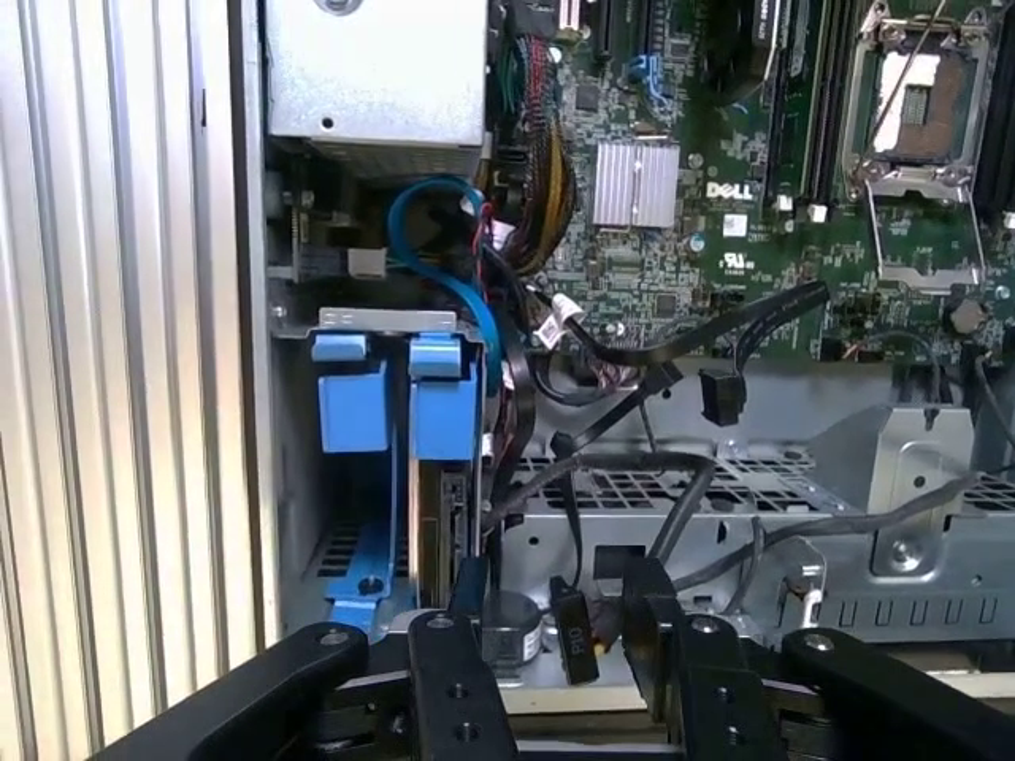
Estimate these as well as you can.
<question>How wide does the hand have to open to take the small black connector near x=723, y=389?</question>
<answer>around 1.1 centimeters</answer>
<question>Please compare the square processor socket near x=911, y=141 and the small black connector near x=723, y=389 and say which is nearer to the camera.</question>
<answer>the small black connector</answer>
